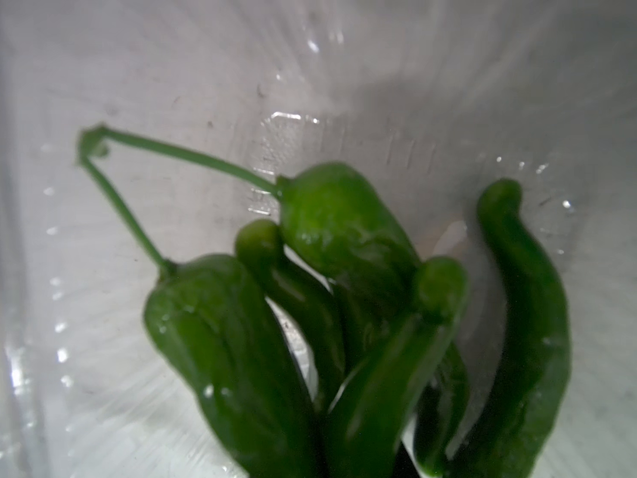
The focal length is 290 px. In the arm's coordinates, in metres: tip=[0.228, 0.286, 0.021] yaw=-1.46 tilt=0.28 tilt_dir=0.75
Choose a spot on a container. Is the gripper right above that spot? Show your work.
Container: pixel (590, 99)
Going straight down, the gripper lands at: (340, 394)
Gap right in the picture ≈ 0.064 m
Gap up in the picture ≈ 0.092 m
Picture right, in the arm's axes = (cos(yaw), sin(yaw)) = (cos(-1.46), sin(-1.46)) = (0.111, -0.994)
Picture up, in the arm's axes = (-sin(yaw), cos(yaw)) = (0.994, 0.111)
Move = gap right × picture right + gap up × picture up = 0.064 × (0.111, -0.994) + 0.092 × (0.994, 0.111) = (0.099, -0.053) m
New position = tip + move = (0.228, 0.286) + (0.099, -0.053) = (0.327, 0.233) m
Length of the move = √(0.099² + (-0.053)²) = 0.112 m
Lined up (within 0.02 m)? 0.112 ≥ 0.02, so no
